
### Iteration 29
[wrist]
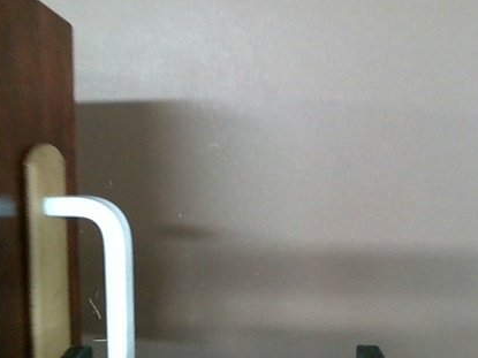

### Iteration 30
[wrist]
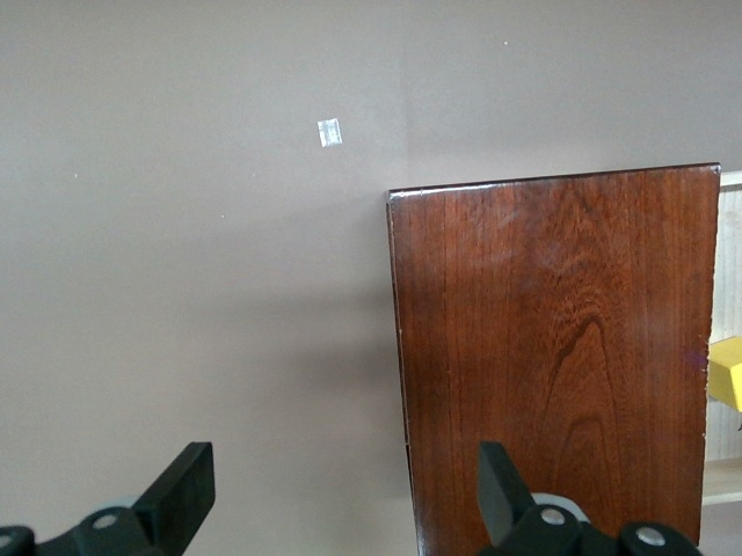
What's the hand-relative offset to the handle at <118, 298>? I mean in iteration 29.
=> 4.0 cm left, 2.1 cm up and 0.4 cm forward
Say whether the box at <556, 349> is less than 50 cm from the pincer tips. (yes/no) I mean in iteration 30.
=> yes
